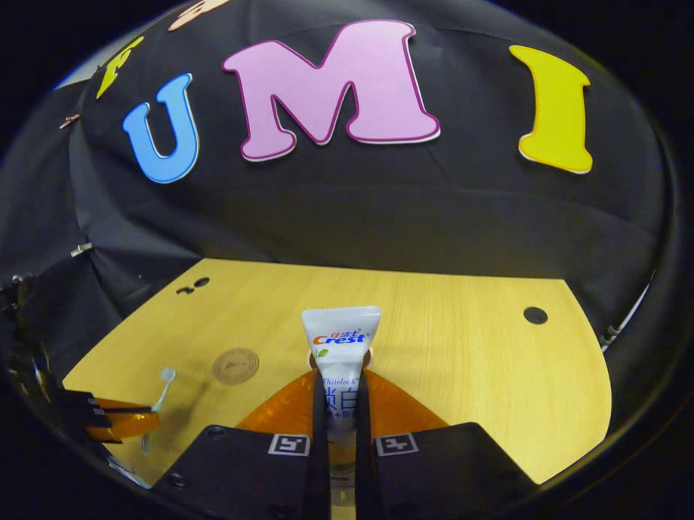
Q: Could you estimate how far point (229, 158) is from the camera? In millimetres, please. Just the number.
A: 426
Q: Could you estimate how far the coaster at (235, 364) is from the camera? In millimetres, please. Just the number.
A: 361
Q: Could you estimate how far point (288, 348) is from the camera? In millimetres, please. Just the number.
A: 396
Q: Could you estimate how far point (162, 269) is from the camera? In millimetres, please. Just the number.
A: 741
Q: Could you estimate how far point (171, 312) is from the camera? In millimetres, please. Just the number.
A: 520
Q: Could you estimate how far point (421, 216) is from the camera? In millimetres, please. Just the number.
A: 443
